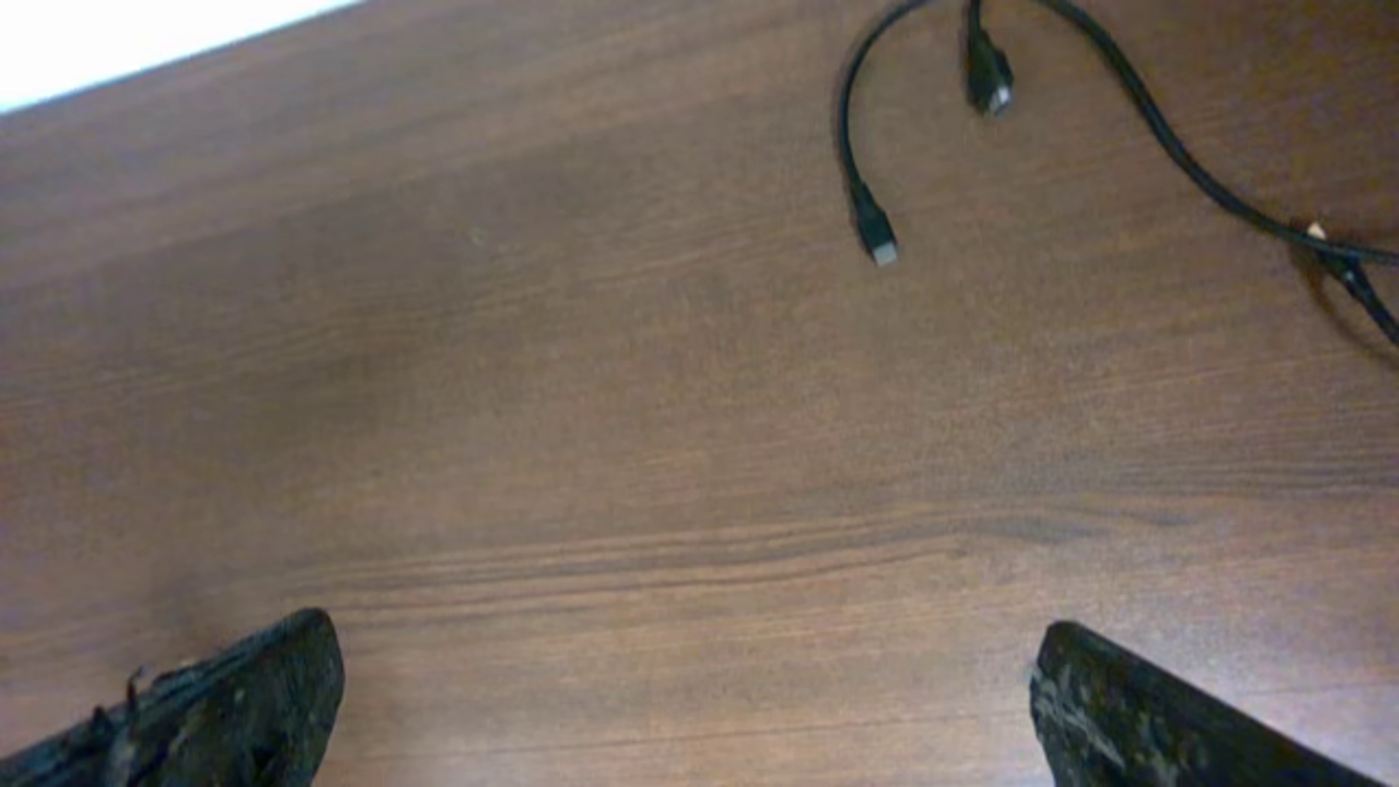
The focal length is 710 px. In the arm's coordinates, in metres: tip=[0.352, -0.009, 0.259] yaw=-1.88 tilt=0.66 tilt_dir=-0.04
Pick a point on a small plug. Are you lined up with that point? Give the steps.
Small plug: at (989, 66)
Spot straight below the gripper: (805, 571)
Error right in the image ≈ 0.105 m
Error up in the image ≈ 0.262 m
Image right, in the arm's axes = (cos(yaw), sin(yaw)) = (cos(-1.88), sin(-1.88)) = (-0.304, -0.953)
Image up, in the arm's axes = (-sin(yaw), cos(yaw)) = (0.953, -0.304)
Move = error right × image right + error up × image up = 0.105 × (-0.304, -0.953) + 0.262 × (0.953, -0.304) = (0.218, -0.180) m
Goal = tip + move = (0.352, -0.009) + (0.218, -0.180) = (0.570, -0.189) m
Distance to move = √(0.218² + (-0.180)²) = 0.283 m
Lined up (within 0.02 m)? 0.283 ≥ 0.02, so no
